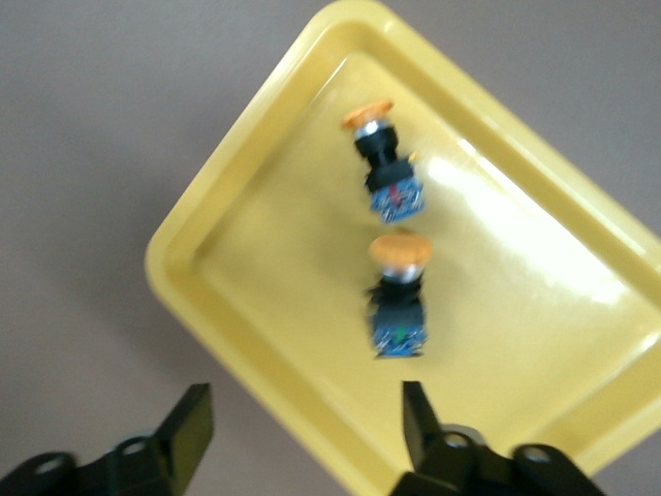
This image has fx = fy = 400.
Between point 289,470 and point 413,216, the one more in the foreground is point 413,216.
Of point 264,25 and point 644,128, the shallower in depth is point 644,128.
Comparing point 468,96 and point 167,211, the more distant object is point 167,211.
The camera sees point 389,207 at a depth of 10.7 inches.
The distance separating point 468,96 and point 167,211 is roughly 9.8 inches.
